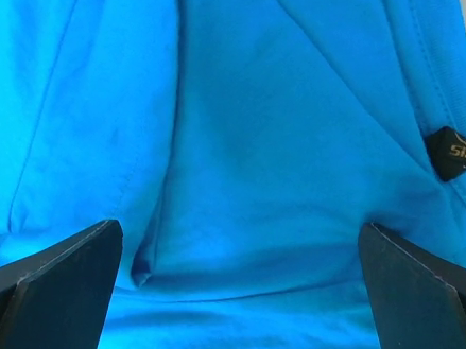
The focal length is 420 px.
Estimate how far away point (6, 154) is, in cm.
17.8
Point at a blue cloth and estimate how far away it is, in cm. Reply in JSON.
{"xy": [230, 92], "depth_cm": 14.7}
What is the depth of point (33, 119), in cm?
17.0
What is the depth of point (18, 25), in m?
0.163
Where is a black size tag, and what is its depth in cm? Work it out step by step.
Location: (452, 154)
Endpoints: (450, 127), (465, 171)
Size in the image = √((465 - 450)² + (171 - 127)²) = 46 px
Actual size ≈ 1.5 cm
Distance from the camera = focal length × actual size / size in the image = 420 × 1.5 / 46 = 13.7 cm
